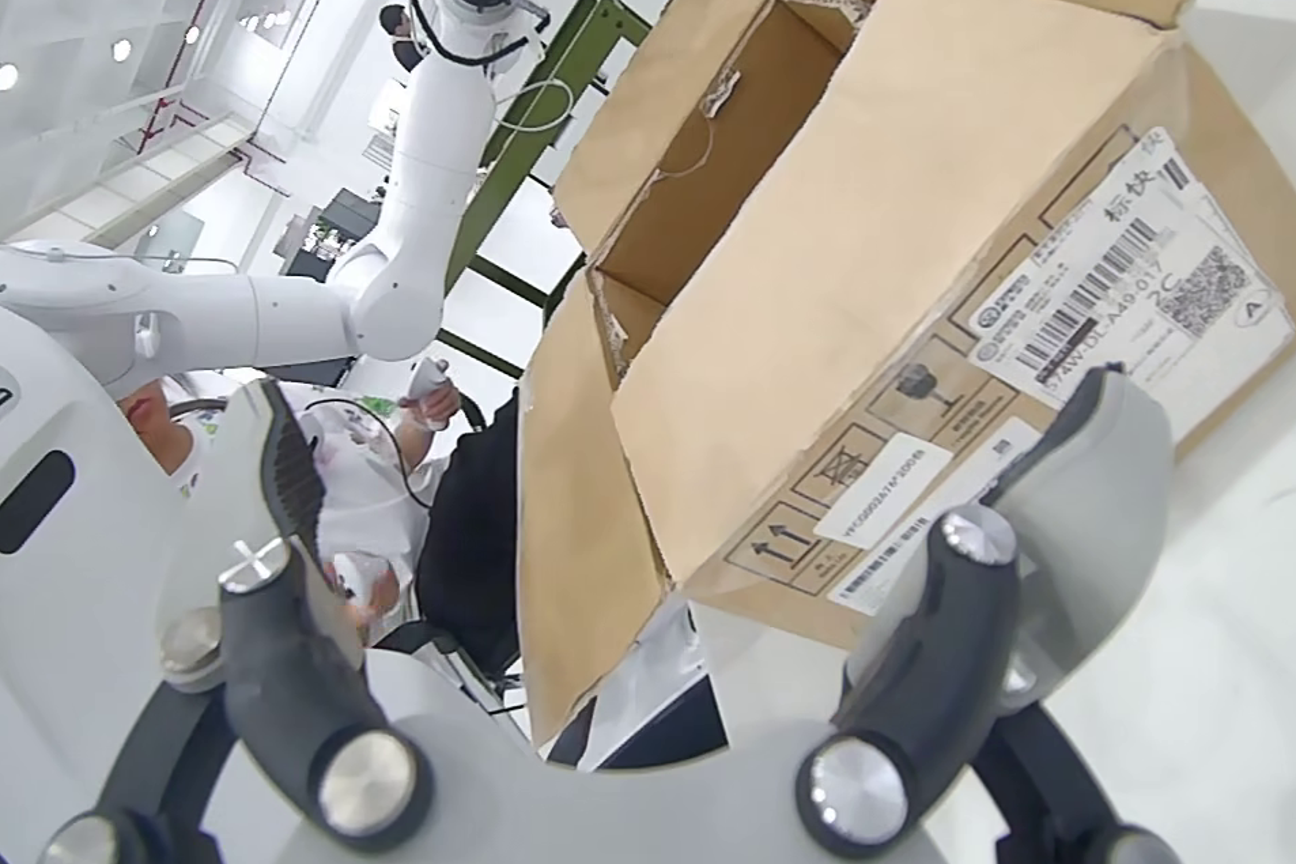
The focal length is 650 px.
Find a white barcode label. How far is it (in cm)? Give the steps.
Pixel: (1147, 278)
Edge pixels: (1051, 404), (1230, 225)
Span in the image = sqrt((1230 - 1051)**2 + (404 - 225)**2) = 253 px
Actual span ~ 7.8 cm
Depth = focal length * actual span / span in the image = 650 * 7.8 / 253 = 20.0 cm
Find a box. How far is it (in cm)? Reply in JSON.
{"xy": [869, 199], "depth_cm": 23.0}
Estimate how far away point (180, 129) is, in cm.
583.6
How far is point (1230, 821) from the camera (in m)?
0.190
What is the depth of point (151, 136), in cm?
571.5
